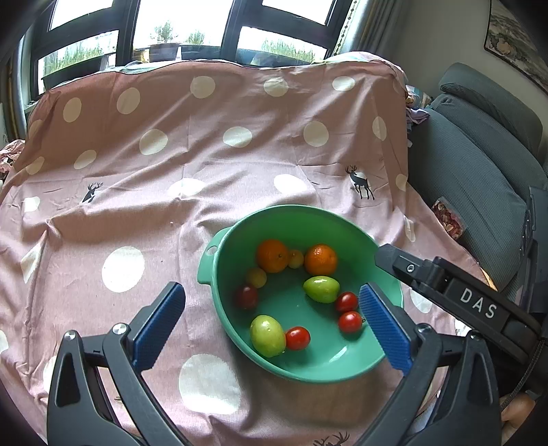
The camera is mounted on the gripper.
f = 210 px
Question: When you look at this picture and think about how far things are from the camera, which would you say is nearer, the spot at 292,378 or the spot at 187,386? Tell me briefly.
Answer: That would be the spot at 292,378.

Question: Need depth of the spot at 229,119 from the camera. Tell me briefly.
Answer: It's 18.1 inches away.

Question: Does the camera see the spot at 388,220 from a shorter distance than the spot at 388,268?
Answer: no

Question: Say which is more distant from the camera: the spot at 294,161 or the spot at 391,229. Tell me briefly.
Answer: The spot at 294,161.

